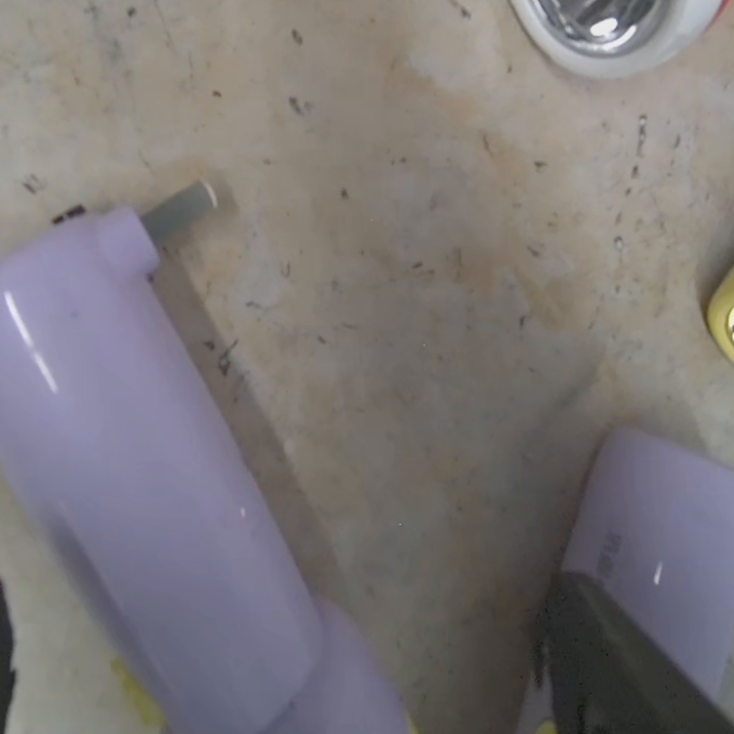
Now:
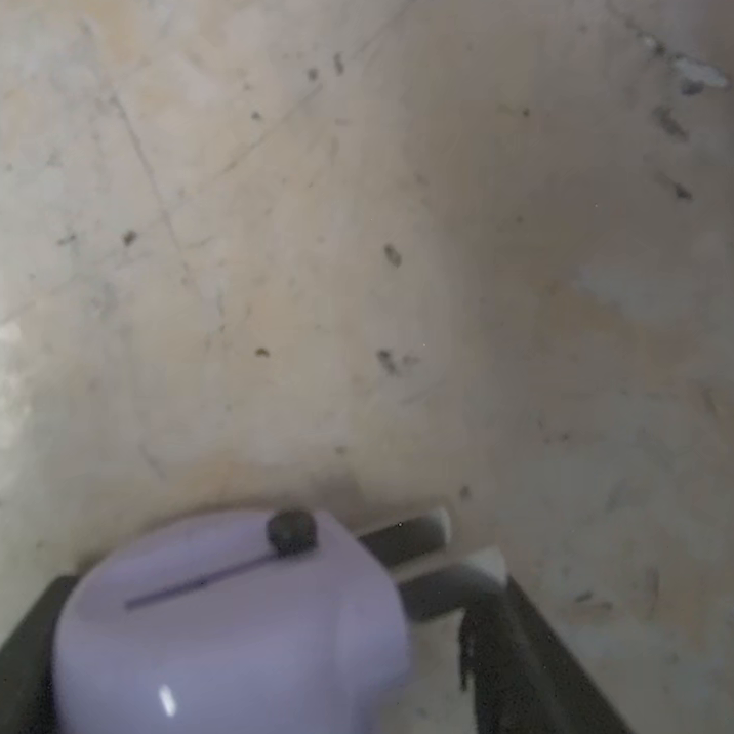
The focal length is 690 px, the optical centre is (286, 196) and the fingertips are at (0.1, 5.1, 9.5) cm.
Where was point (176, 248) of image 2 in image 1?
[161, 21]
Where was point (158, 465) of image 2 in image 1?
[150, 166]
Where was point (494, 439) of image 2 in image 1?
[361, 160]
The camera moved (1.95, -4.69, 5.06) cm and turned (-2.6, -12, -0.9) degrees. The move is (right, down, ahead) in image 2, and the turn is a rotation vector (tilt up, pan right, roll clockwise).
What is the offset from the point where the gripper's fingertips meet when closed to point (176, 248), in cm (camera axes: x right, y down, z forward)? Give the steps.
Same point in image 1: (161, 21)
Lens distortion: small, but non-square pixels can throw off triangulation
Depth ≈ 9.2 cm
Right of the camera = (x - centre x) * depth / focal length = (176 - 286) * 9.2 / 690 = -1.5 cm
Down from the camera = (y - centre y) * depth / focal length = (248 - 196) * 9.2 / 690 = 0.7 cm
From the fingertips = (right, down, depth) - fingertips = (-1.5, 0.7, 9.2) - (0.1, 5.1, 9.5) = (-1.6, -4.4, -0.3) cm
Between the fingers? no
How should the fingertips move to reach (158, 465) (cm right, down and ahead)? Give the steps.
Same point in image 1: (150, 166)
Lens distortion: small
Corrected for the turn = (150, 166) rotated by (2.6, 12, 0.9) degrees = (297, 134)
Disparity in y = 134 - 465 = -331 px
Pixels from centre = 134 - 196 = -62 px
Depth = (focal length * move down - pixels from centre * move ahead) / disparity = (690 * (-4.69) - (-62) * 5.06) / (-331) = (-3236.1 - (-313.72)) / (-331) = -2922.38 / (-331) = 8.8 cm
Right of the camera ≈ -1.6 cm
Down from the camera ≈ 3.2 cm
From the fingertips = (right, down, depth) - fingertips = (-1.6, 3.2, 8.8) - (0.1, 5.1, 9.5) = (-1.7, -1.9, -0.7) cm
Between the fingers? no
